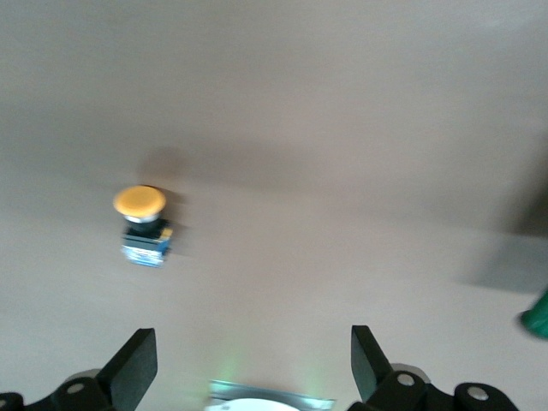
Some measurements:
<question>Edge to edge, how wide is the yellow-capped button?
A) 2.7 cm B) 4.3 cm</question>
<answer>B)</answer>
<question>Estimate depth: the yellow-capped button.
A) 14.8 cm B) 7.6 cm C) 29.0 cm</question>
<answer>C)</answer>
